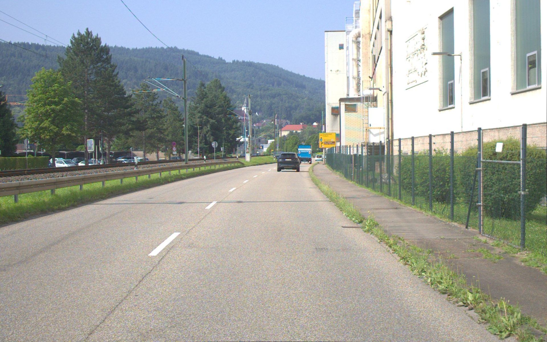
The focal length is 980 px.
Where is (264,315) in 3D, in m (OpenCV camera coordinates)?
(-0.07, 1.40, 9.29)

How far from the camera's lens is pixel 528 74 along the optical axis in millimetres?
30636

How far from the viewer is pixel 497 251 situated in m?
14.4

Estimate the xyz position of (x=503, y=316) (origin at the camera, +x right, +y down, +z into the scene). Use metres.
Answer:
(2.11, 1.34, 8.89)

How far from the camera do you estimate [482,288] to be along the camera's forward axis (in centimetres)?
973

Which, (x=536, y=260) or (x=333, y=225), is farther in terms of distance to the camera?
(x=333, y=225)

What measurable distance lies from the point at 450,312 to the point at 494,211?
10.4 meters

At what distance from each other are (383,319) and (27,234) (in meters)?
10.2

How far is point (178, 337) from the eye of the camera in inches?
323

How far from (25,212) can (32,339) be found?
13.9 m

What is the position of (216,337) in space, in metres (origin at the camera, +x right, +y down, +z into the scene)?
(-0.47, 1.43, 8.30)

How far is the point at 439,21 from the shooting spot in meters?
43.4

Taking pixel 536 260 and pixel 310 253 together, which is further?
pixel 310 253

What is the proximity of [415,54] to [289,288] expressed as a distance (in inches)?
1567

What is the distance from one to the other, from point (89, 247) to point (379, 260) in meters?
4.68

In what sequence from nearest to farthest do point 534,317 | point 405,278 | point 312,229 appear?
1. point 534,317
2. point 405,278
3. point 312,229

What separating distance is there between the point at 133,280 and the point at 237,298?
1.82 metres

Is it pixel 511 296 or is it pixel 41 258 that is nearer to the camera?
pixel 511 296

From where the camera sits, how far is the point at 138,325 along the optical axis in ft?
28.3

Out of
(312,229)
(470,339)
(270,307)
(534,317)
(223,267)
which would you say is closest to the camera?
(470,339)

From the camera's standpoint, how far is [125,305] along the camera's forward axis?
9.80 meters

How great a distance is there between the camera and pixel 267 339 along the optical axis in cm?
806

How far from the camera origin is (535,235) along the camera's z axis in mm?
15909
